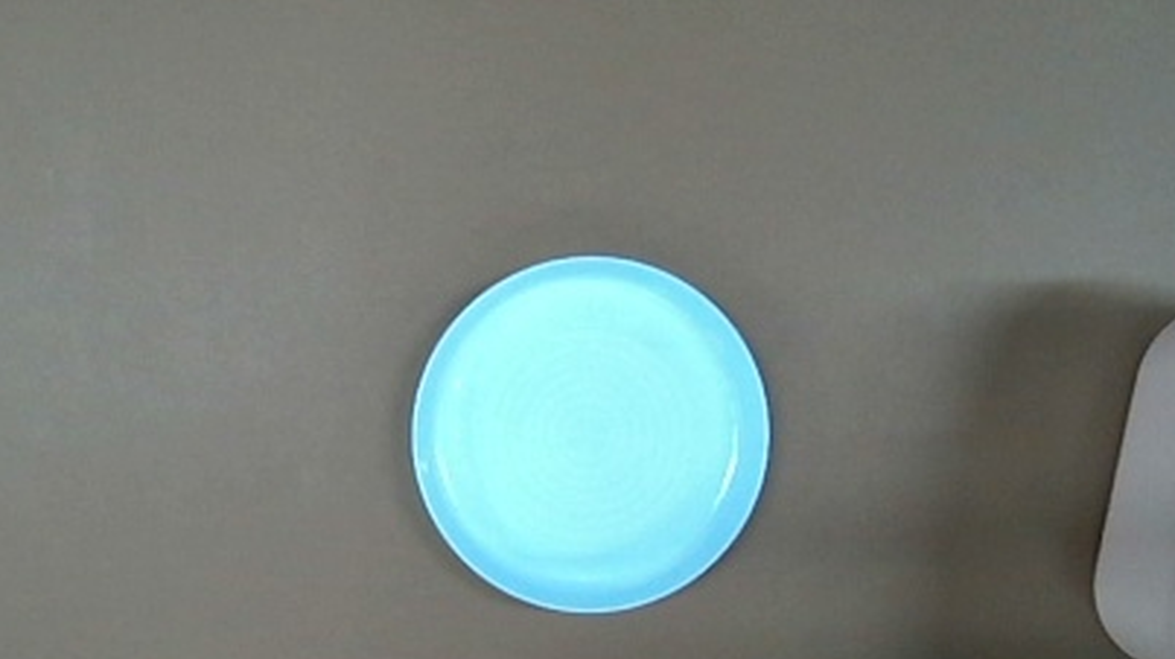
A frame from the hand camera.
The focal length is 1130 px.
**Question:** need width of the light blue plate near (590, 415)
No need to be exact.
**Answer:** About 187 millimetres

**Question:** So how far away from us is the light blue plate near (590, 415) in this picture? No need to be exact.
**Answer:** About 604 millimetres

